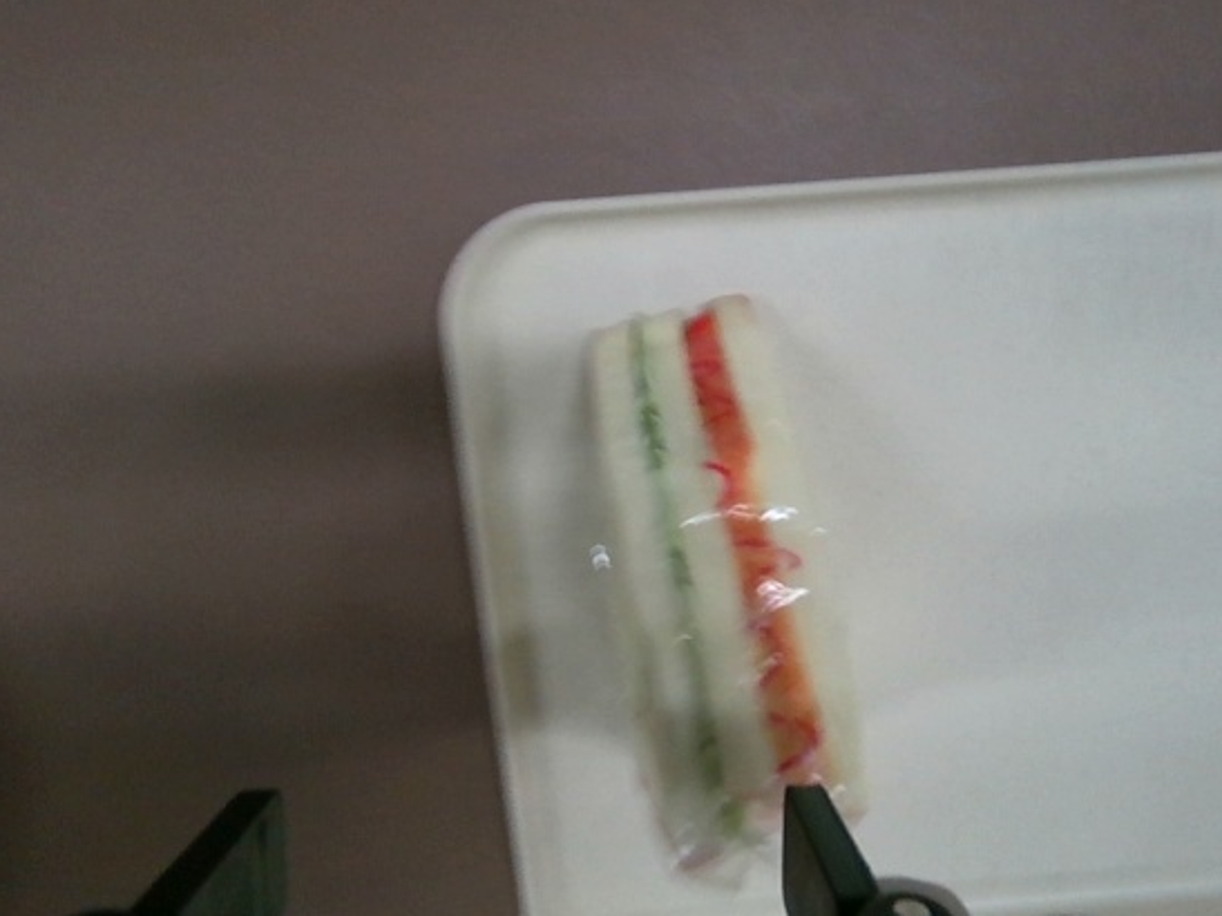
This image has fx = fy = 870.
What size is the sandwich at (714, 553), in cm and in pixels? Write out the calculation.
Real size: about 14.2 cm
Opposite edges: (669, 312), (768, 835)
Size in the image = sqrt((768 - 669)^2 + (835 - 312)^2) = 532 px
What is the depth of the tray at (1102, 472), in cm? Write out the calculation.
Real size: about 25.0 cm
Opposite edges: (898, 179), (953, 892)
Size in the image = sqrt((953 - 898)^2 + (892 - 179)^2) = 715 px
Distance = focal length * real size / size in the image = 870 * 25.0 / 715 = 30.4 cm
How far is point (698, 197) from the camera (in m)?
0.258
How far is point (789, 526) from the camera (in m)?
0.222
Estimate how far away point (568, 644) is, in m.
0.287
